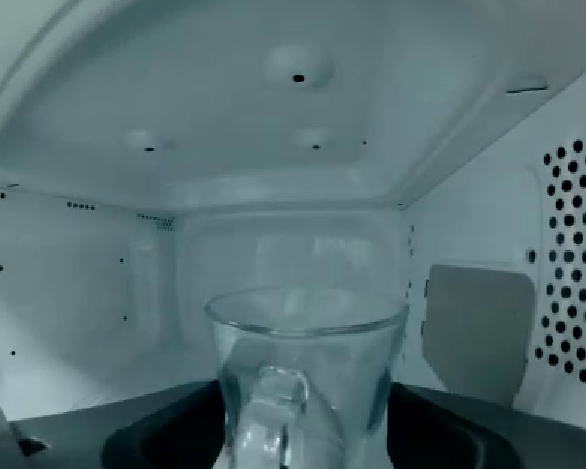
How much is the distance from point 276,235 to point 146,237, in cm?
About 213.5 centimeters.
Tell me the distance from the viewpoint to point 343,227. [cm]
320.9 centimeters or so.
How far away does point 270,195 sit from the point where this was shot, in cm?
Estimated at 335.1 centimeters.
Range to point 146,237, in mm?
I'd estimate 3398 millimeters.
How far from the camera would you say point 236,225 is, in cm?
Roughly 364.9 centimeters.
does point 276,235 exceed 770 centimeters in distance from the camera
No.
